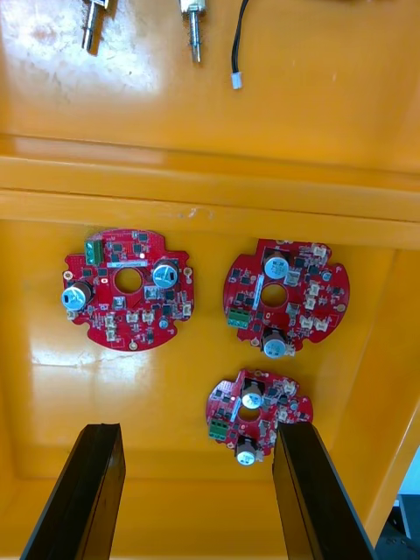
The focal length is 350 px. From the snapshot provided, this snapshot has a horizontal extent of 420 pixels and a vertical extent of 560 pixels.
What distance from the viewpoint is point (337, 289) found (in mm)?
245

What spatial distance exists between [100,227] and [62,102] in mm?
79

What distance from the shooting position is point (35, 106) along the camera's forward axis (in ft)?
0.676

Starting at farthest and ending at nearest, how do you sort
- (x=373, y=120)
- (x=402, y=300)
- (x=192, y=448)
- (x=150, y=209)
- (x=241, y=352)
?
(x=192, y=448) > (x=241, y=352) > (x=402, y=300) > (x=373, y=120) > (x=150, y=209)

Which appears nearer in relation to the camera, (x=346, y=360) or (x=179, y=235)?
(x=179, y=235)

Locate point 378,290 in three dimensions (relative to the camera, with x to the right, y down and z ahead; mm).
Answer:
(136, 14, 263)

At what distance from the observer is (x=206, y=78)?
0.670 ft

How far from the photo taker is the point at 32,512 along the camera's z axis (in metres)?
0.303

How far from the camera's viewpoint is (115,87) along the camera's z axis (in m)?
0.204

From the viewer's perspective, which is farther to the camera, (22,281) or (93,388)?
(93,388)

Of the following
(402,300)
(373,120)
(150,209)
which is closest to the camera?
(150,209)

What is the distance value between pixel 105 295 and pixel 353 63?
0.218 meters

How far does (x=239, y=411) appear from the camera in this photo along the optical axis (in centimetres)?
29.9

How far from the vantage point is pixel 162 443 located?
0.316 m

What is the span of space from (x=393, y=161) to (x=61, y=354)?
282 millimetres

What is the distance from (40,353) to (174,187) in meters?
0.191

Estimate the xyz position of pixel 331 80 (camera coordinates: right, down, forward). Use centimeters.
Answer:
(7.9, -11.6, 20.7)

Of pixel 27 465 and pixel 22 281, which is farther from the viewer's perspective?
pixel 27 465

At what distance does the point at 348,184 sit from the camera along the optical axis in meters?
0.172

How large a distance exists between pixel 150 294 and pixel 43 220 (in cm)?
9.7

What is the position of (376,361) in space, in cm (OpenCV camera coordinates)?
(13.8, 7.2, 27.0)

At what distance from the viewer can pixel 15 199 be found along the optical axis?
16.3 cm

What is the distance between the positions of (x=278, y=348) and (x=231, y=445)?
12.4 centimetres
